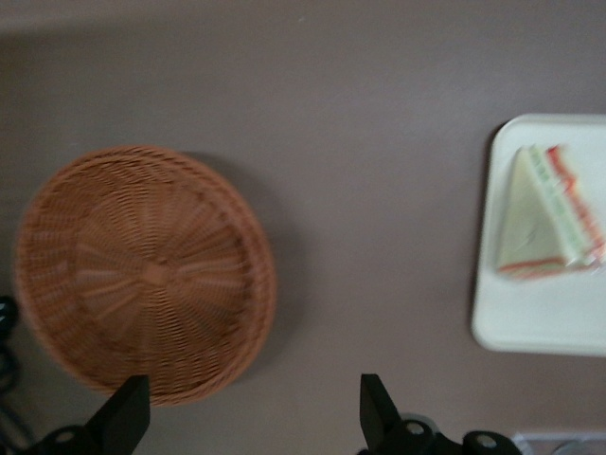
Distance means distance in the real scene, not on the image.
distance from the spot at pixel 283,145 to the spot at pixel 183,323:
24.2 cm
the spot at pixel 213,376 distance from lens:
39.9 cm
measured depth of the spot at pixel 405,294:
43.1 cm
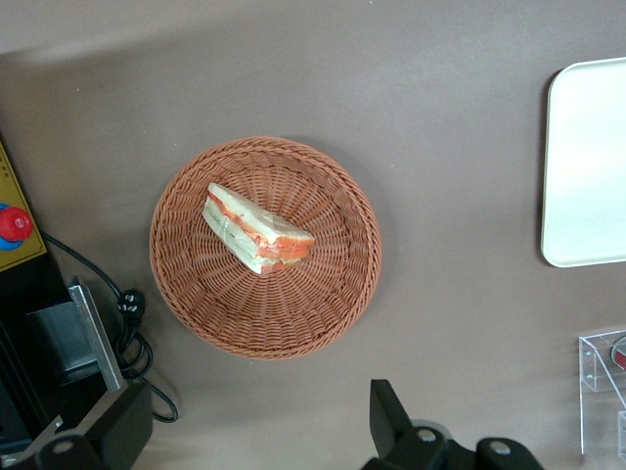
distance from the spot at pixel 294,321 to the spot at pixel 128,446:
41.1 cm
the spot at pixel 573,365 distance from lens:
56.6 cm
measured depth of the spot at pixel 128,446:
12.2 cm
